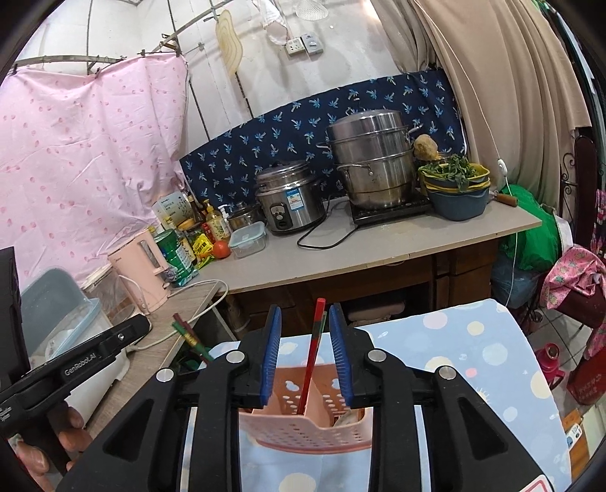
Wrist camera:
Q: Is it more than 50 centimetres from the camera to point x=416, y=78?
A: yes
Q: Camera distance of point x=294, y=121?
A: It's 0.957 metres away.
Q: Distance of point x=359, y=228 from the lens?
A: I'd estimate 0.789 metres.
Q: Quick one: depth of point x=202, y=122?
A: Close to 1.091 metres.
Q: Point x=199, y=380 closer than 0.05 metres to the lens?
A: no
